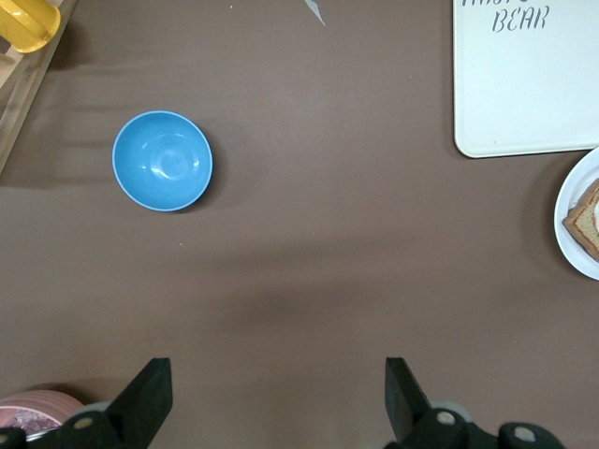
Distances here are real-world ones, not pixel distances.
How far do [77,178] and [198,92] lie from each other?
0.23 metres

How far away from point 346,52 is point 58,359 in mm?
659

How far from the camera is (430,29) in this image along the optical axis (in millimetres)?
522

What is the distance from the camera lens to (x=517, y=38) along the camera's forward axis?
0.53 m

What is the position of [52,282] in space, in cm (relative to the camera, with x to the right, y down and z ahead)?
(-39.1, 8.4, 56.3)

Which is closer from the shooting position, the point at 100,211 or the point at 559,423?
the point at 100,211

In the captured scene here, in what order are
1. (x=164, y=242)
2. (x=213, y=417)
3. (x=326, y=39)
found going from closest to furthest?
(x=326, y=39) → (x=164, y=242) → (x=213, y=417)

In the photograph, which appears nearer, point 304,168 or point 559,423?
point 304,168

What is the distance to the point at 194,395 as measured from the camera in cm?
59.9

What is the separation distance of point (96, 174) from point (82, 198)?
1.72 inches

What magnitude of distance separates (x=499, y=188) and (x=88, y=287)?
0.66 meters

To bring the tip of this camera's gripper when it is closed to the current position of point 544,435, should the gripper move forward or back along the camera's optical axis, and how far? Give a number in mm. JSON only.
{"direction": "back", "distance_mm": 72}

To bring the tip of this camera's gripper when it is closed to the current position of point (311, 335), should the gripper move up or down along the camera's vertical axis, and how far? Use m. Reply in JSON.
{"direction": "down", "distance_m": 0.111}

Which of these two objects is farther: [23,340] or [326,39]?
[23,340]

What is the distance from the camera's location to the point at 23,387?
23.18 inches

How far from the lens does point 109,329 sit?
0.58 m

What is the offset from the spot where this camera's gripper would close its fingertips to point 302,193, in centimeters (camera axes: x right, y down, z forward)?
(1.1, -11.6, 38.8)

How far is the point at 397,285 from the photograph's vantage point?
580 mm

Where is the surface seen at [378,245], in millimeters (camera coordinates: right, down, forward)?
(119, 27, 568)

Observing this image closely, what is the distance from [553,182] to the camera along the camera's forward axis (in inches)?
22.11

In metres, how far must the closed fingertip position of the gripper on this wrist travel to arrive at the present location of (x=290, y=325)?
0.43

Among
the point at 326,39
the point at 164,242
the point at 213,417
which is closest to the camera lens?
the point at 326,39

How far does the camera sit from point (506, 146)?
54.9 centimetres

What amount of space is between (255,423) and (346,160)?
462mm

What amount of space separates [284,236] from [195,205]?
0.14m

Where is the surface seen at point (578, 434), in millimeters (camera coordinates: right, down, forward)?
(484, 361, 633)

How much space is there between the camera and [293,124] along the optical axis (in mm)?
537
